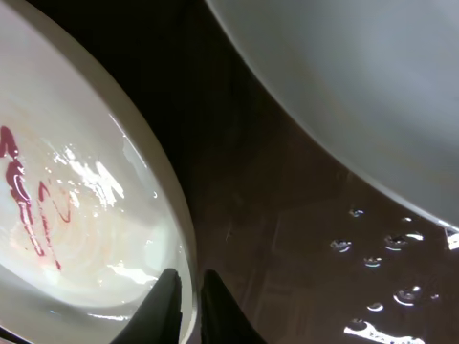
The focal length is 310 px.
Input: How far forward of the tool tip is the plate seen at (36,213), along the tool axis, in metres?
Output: about 0.047 metres
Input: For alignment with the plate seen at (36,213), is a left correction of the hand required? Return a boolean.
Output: true
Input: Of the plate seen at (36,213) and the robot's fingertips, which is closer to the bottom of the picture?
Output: the robot's fingertips
